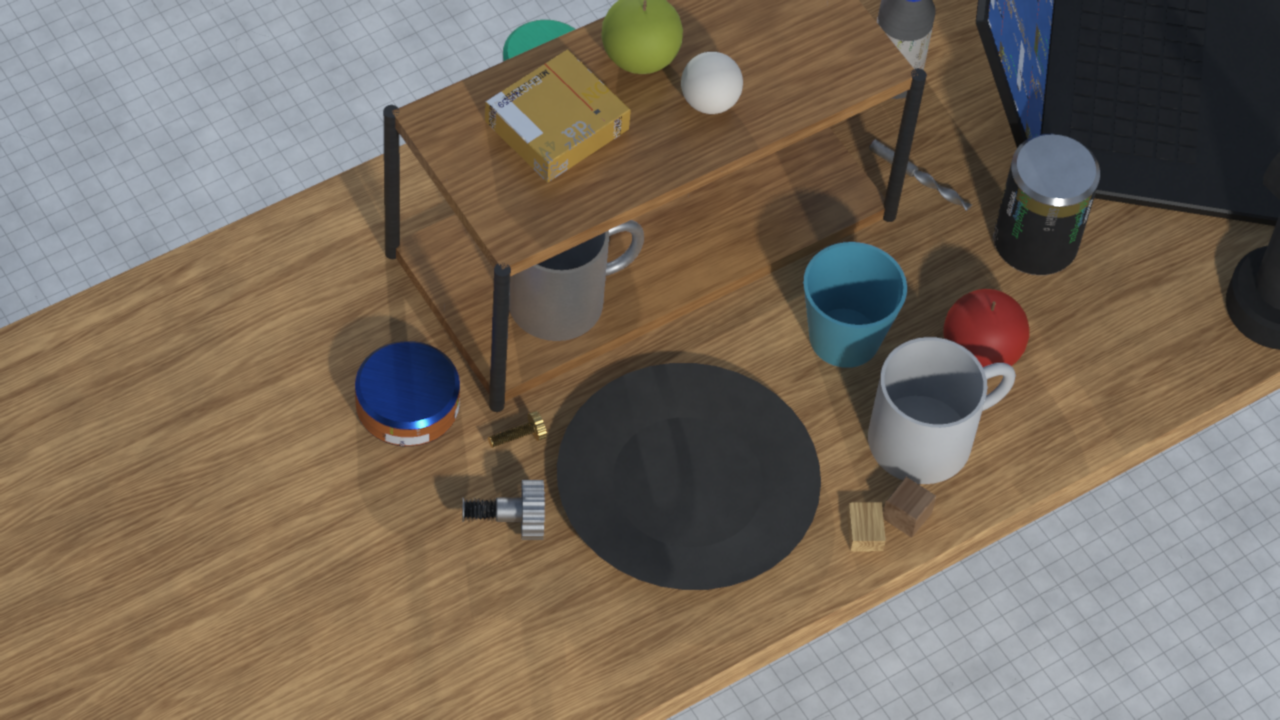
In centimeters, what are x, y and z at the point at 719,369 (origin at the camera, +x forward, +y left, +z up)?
(269.5, -6.5, -0.8)

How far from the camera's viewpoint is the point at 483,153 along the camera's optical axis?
2.58m

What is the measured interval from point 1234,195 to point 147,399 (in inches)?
37.22

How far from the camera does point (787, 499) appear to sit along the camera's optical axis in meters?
2.64

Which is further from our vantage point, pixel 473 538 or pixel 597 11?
pixel 597 11

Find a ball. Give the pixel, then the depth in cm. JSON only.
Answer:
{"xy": [711, 82], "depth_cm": 257.1}

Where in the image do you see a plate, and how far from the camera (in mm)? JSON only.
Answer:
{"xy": [688, 476], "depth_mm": 2651}

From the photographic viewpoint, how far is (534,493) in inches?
101.71

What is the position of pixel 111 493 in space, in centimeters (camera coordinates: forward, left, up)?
(261.5, 42.2, -10.7)

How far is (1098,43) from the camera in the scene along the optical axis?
2.91 metres

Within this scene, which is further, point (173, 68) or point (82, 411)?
point (173, 68)

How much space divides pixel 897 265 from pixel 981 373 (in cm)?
12.5

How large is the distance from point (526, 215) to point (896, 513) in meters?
0.39

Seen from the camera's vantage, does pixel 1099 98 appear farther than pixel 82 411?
Yes

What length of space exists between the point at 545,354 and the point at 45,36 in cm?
129.9

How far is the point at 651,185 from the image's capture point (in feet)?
8.42

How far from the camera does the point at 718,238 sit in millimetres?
2767

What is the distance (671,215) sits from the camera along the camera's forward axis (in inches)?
109.34

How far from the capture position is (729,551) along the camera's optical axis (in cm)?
261.0
